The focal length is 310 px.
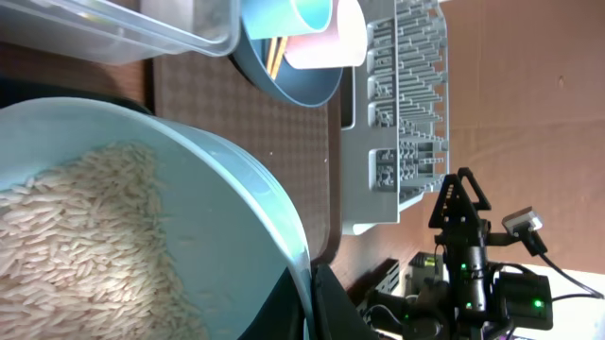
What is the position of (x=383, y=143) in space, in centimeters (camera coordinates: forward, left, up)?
(45.1, -11.5, 4.1)

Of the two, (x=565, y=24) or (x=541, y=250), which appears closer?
(x=541, y=250)

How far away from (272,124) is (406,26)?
0.505 metres

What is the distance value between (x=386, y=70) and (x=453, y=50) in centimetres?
66.8

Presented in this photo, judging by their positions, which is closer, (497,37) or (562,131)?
(562,131)

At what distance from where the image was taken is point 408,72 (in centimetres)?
54.9

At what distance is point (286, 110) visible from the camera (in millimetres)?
379

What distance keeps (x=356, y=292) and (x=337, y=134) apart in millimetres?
297

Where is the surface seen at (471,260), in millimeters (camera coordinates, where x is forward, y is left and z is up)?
(425, -232, -125)

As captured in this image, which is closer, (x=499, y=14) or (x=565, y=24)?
(x=565, y=24)

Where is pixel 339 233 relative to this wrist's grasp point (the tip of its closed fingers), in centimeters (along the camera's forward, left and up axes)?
(37.8, -5.5, -6.3)

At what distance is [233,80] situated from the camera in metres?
0.305

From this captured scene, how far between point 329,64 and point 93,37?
0.798ft

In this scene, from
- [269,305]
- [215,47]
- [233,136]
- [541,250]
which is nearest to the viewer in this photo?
[269,305]

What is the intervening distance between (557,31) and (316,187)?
0.880 meters

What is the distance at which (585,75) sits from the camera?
0.804 metres

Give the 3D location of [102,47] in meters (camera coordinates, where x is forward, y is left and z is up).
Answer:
(0.173, 0.115, 0.070)

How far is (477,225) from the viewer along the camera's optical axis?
40.6 centimetres

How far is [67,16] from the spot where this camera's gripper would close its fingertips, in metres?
0.146

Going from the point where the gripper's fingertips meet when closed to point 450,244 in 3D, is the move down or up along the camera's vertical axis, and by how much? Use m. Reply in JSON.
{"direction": "down", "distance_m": 0.071}

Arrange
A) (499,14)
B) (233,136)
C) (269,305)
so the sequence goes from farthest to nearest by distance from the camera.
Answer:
(499,14) → (233,136) → (269,305)

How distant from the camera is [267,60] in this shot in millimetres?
329

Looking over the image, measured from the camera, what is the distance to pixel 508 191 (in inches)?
35.60

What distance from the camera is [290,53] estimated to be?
0.353 metres

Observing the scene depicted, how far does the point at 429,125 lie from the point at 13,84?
85.0 cm

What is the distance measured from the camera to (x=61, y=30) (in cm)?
14.9

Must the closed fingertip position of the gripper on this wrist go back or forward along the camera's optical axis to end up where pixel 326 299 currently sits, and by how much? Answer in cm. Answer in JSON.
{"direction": "back", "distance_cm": 2.6}
